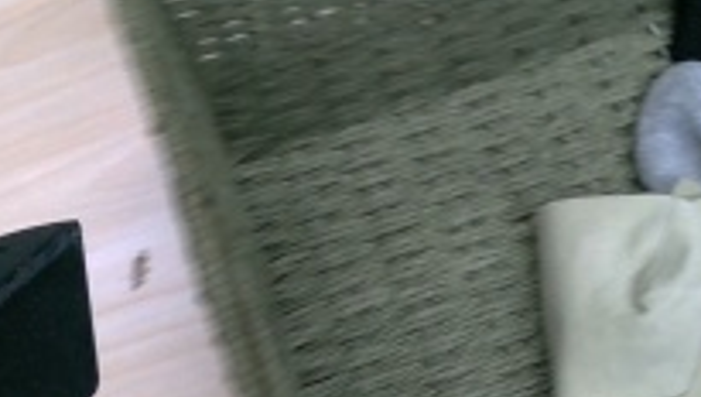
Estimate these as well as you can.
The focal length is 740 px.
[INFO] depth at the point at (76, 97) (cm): 32
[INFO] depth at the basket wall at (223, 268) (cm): 18
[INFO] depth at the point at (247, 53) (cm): 29
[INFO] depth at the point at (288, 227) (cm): 29
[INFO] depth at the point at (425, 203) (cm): 29
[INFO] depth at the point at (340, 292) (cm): 28
